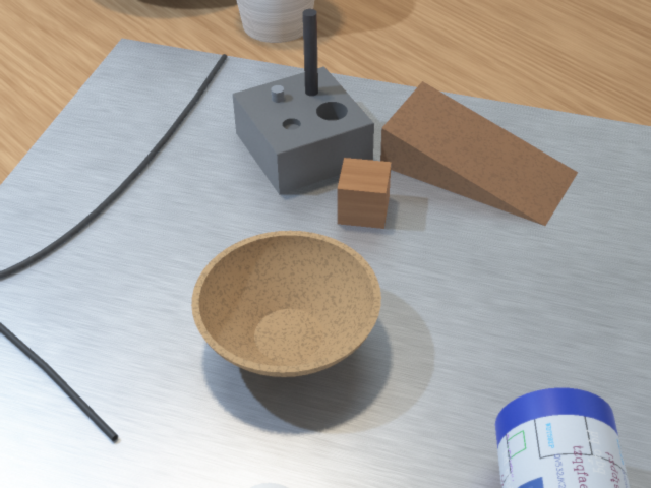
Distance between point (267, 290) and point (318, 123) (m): 0.13
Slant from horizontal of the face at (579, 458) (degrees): 2
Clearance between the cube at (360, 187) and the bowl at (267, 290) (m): 0.05
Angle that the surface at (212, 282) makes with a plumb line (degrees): 26
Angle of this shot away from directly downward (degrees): 45
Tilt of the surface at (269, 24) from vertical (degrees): 8
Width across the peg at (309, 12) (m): 0.01
